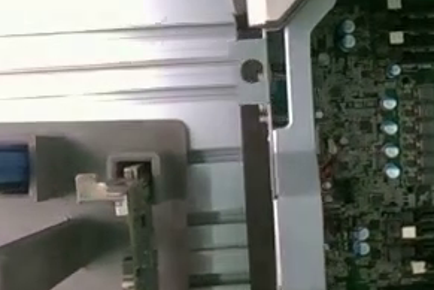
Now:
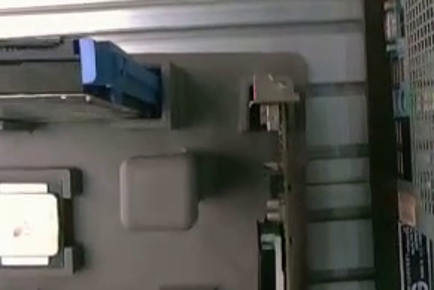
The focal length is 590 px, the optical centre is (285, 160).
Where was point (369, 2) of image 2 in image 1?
hidden
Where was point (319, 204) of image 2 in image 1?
[202, 269]
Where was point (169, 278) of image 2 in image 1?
out of view
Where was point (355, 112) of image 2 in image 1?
[238, 178]
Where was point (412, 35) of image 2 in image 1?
hidden
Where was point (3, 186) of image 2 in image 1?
out of view
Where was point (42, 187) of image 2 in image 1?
out of view
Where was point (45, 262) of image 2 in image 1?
out of view
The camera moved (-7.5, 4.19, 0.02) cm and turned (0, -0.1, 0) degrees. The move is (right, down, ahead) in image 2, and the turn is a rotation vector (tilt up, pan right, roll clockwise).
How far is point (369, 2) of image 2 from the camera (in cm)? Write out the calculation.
Match in image 1: hidden, so can't triangulate
Estimated depth ≈ 35.6 cm
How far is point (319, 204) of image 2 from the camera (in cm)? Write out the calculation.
Match in image 1: (202, 269)
Lens distortion: small
Corrected for the turn = (202, 269) rotated by (0, 0.1, 0) degrees = (203, 269)
Disparity in x = 203 - 319 = -116 px
Pixels from centre = 203 - 285 = -82 px
Depth = (focal length · move right - pixels from centre · move ahead) / disparity = (590 · (-7.5) - (-82) · 0.02) / (-116) = (-4425 - (-1.64)) / (-116) = -4423.36 / (-116) = 38.1 cm
